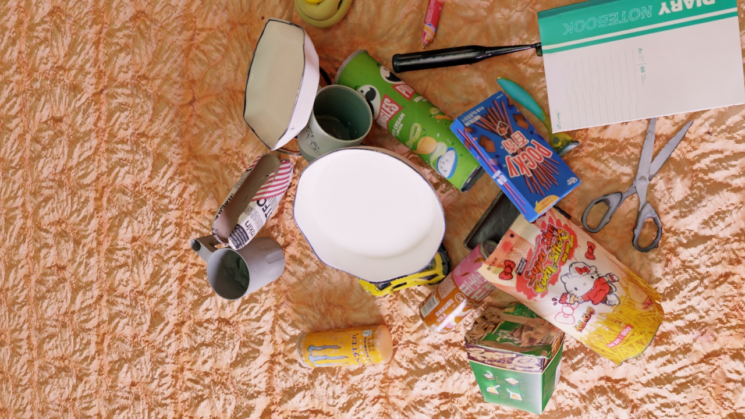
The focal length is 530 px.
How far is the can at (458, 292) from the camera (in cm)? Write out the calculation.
Edges: (497, 243), (422, 320)
Actual span across the line of sight ~ 14.7 cm
Apparent span = sqrt((497 - 422)**2 + (320 - 243)**2) = 107 px
Distance = focal length * actual span / apparent span = 530 * 14.7 / 107 = 72.8 cm
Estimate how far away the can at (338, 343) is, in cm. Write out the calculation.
Edges: (297, 352), (392, 342)
Actual span across the line of sight ~ 15.0 cm
Apparent span = sqrt((392 - 297)**2 + (352 - 342)**2) = 96 px
Distance = focal length * actual span / apparent span = 530 * 15.0 / 96 = 82.8 cm
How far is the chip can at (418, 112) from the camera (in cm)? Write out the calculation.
Edges: (343, 64), (482, 175)
Actual span across the line of sight ~ 24.3 cm
Apparent span = sqrt((482 - 343)**2 + (175 - 64)**2) = 178 px
Distance = focal length * actual span / apparent span = 530 * 24.3 / 178 = 72.4 cm
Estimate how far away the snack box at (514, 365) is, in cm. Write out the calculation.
Edges: (516, 303), (517, 409)
Actual span across the line of sight ~ 14.0 cm
Apparent span = sqrt((517 - 516)**2 + (409 - 303)**2) = 106 px
Distance = focal length * actual span / apparent span = 530 * 14.0 / 106 = 70.0 cm
